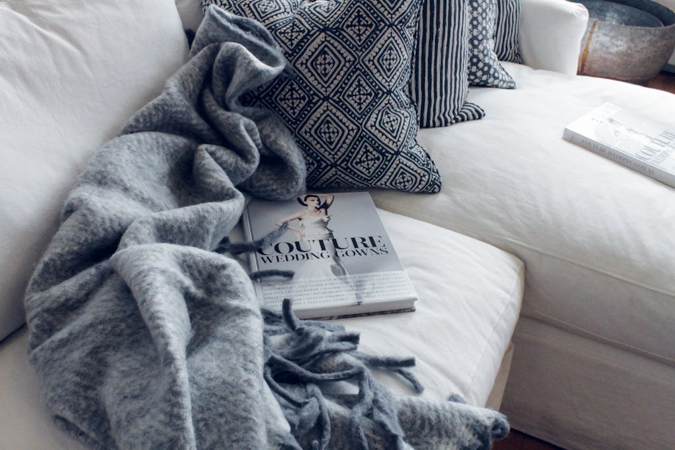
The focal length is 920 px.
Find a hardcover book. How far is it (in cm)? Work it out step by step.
Position in the image: (328, 257)
Edges: (243, 221), (416, 294)
Apparent size = √((416 - 243)² + (294 - 221)²) = 188 px
Real size ≈ 29.0 cm
Distance = focal length · real size / apparent size = 920 · 29.0 / 188 = 141.9 cm
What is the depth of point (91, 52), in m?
1.348
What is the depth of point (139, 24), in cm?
141.5
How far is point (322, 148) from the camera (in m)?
1.535
